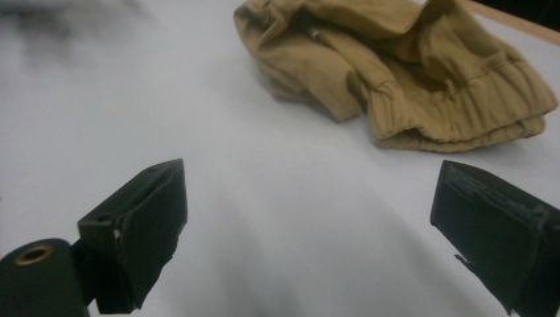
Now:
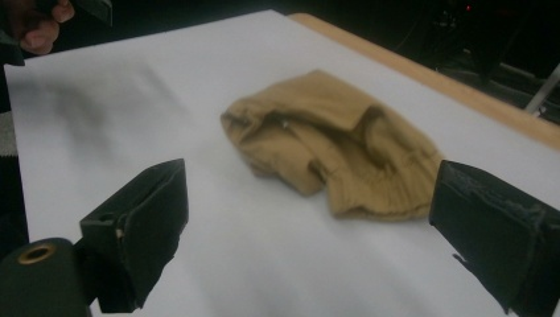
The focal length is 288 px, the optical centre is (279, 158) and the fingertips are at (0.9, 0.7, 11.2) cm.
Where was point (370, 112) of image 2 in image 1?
[430, 10]
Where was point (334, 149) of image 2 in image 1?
[379, 61]
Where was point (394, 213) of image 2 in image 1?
[457, 141]
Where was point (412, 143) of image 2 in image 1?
[490, 44]
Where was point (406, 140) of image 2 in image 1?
[480, 42]
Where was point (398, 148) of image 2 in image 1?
[468, 54]
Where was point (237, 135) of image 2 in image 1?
[254, 40]
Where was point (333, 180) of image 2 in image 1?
[377, 98]
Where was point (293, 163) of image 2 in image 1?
[327, 74]
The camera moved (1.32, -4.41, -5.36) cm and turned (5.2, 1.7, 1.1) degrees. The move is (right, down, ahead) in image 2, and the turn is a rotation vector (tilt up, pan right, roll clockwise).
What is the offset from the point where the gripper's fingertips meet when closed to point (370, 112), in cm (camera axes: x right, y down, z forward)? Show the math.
Match in image 1: (430, 10)
Lens distortion: small
Corrected for the turn = (430, 10) rotated by (-5.2, -1.7, -1.1) degrees = (411, 41)
Shift in y = 41 - 112 = -71 px
Pixels from centre = 41 - 158 = -117 px
Depth = (focal length * move down - pixels from centre * move ahead) / shift = (288 * (-4.41) - (-117) * (-5.36)) / (-71) = (-1270.08 - 627.12) / (-71) = -1897.2 / (-71) = 26.7 cm
Right of the camera = (x - centre x) * depth / focal length = (370 - 279) * 26.7 / 288 = 8.4 cm
Down from the camera = (y - centre y) * depth / focal length = (112 - 158) * 26.7 / 288 = -4.3 cm
From the fingertips = (right, down, depth) - fingertips = (8.4, -4.3, 26.7) - (0.9, 0.7, 11.2) = (7.5, -5.0, 15.5) cm
Would closing now pinch that exact spot? no
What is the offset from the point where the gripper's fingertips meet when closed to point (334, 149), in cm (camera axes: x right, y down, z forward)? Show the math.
Match in image 1: (379, 61)
Lens distortion: small
Corrected for the turn = (379, 61) rotated by (-5.2, -1.7, -1.1) degrees = (366, 88)
Shift in y = 88 - 149 = -61 px
Pixels from centre = 88 - 158 = -70 px
Depth = (focal length * move down - pixels from centre * move ahead) / shift = (288 * (-4.41) - (-70) * (-5.36)) / (-61) = (-1270.08 - 375.2) / (-61) = -1645.28 / (-61) = 27.0 cm
Right of the camera = (x - centre x) * depth / focal length = (334 - 279) * 27.0 / 288 = 5.2 cm
Down from the camera = (y - centre y) * depth / focal length = (149 - 158) * 27.0 / 288 = -0.8 cm
From the fingertips = (right, down, depth) - fingertips = (5.2, -0.8, 27.0) - (0.9, 0.7, 11.2) = (4.3, -1.5, 15.8) cm
Would closing now pinch that exact spot? no
